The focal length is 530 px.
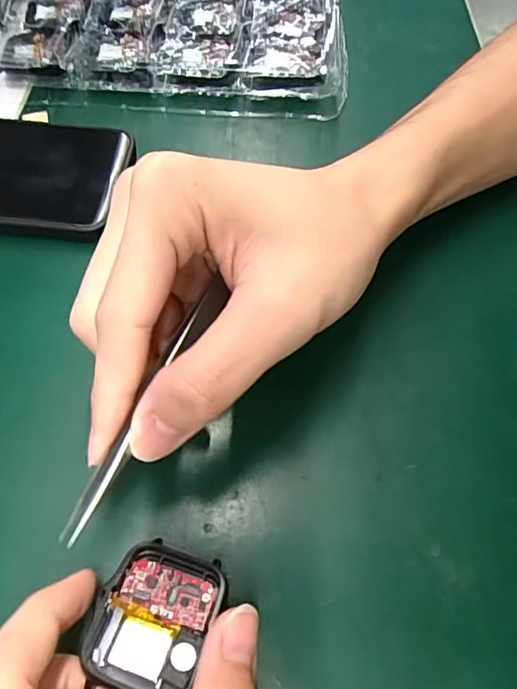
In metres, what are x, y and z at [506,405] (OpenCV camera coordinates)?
(0.101, 0.025, 0.225)

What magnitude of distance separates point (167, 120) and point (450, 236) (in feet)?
0.60

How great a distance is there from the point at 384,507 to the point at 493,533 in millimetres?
39

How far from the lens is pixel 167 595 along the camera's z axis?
0.583ft

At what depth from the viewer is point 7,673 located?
0.13m

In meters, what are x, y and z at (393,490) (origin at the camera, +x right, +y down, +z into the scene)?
(0.051, 0.056, 0.210)

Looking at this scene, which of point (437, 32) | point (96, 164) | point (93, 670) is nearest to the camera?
point (93, 670)

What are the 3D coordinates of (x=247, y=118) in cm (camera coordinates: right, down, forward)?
(-0.7, -13.9, 31.5)

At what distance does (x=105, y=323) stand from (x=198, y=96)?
8.39 inches

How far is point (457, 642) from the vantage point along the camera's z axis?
0.18 m

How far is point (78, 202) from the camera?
0.26 m

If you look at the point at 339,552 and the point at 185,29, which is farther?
the point at 185,29

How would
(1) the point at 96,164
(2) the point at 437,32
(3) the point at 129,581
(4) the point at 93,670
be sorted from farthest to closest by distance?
(2) the point at 437,32, (1) the point at 96,164, (3) the point at 129,581, (4) the point at 93,670

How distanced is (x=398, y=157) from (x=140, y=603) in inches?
7.53

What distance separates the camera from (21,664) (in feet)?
0.44

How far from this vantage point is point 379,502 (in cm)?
20.8

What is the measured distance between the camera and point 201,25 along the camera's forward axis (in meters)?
0.34

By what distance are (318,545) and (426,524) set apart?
41 millimetres

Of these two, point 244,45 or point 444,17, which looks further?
point 444,17

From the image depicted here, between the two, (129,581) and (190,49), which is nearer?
(129,581)

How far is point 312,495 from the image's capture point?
211 millimetres

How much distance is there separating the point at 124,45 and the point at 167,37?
28 mm

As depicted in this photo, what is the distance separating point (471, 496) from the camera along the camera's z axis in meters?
0.21
